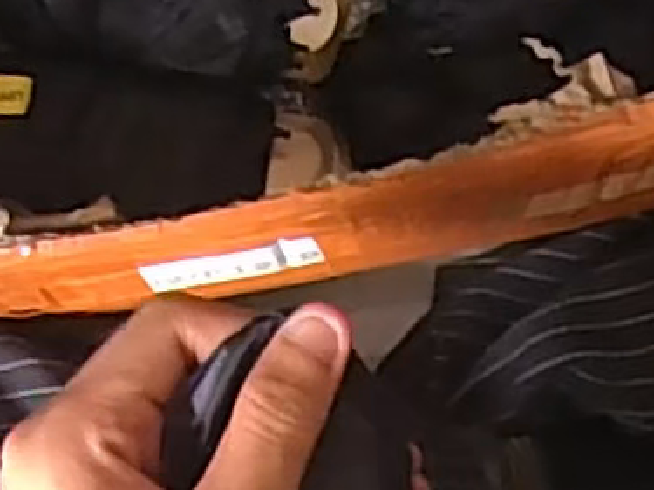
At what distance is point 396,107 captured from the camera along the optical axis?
0.508m

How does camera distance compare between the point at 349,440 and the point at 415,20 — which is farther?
the point at 415,20

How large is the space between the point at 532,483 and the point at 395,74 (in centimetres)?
17.7

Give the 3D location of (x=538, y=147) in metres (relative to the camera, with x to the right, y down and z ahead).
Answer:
(0.061, -0.028, 0.362)

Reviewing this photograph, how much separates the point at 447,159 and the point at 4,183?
186mm

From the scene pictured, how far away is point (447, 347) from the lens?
0.478 metres

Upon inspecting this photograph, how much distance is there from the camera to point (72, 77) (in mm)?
470

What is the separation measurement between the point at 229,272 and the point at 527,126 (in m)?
0.112

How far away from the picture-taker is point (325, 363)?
267mm

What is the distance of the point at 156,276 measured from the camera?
41.4 cm

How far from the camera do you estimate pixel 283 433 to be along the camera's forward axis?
0.257 m

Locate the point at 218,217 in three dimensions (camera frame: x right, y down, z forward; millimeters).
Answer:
(-32, -8, 361)

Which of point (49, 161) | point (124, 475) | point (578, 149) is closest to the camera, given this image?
point (124, 475)

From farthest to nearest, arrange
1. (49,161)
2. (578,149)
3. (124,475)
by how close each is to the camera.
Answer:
(49,161)
(578,149)
(124,475)

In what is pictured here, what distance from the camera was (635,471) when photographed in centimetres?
43.1

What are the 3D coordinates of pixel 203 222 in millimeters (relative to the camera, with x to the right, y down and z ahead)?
(-37, -7, 362)

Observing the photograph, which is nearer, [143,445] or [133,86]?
[143,445]

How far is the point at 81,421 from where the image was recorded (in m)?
0.253

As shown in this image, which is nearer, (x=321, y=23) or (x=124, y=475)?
(x=124, y=475)

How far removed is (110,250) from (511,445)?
16.4 cm

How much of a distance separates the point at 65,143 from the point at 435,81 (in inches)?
5.96

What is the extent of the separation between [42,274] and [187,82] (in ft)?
0.434

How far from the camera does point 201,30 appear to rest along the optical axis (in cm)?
47.7
